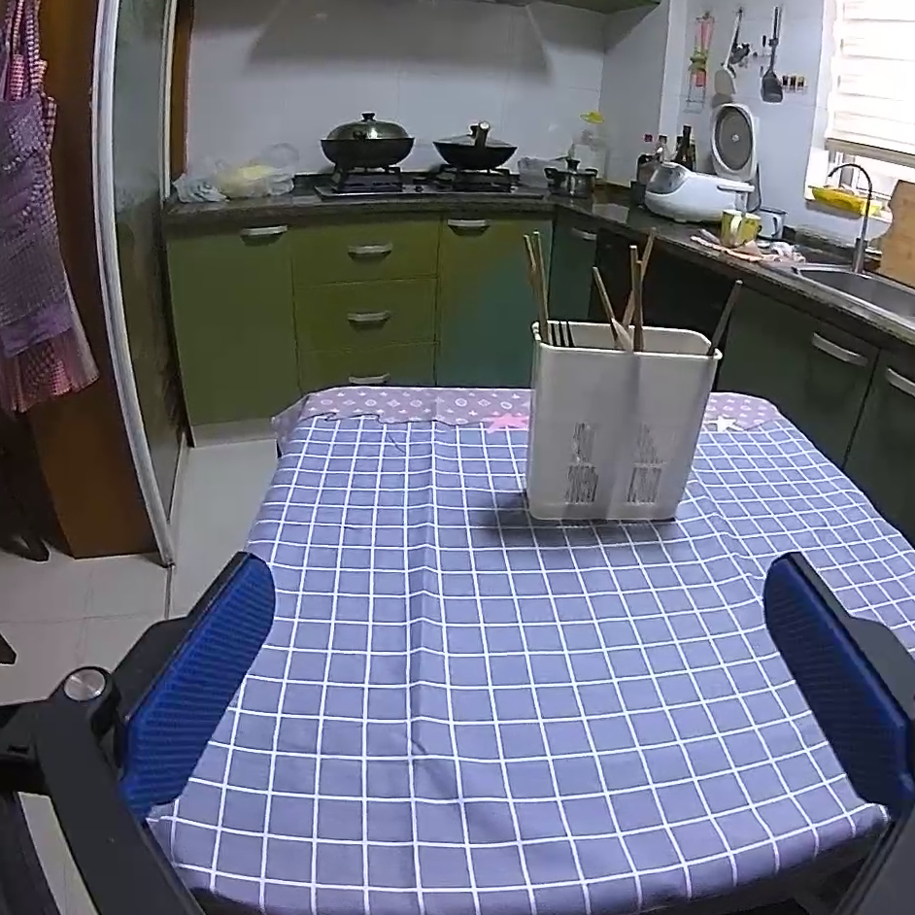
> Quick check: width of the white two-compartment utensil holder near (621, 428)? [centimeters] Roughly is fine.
14 cm
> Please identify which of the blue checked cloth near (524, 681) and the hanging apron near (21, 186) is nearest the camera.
the blue checked cloth
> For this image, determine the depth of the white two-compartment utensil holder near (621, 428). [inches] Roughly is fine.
18 in
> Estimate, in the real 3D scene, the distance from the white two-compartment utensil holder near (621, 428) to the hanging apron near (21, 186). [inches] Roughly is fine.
46 in
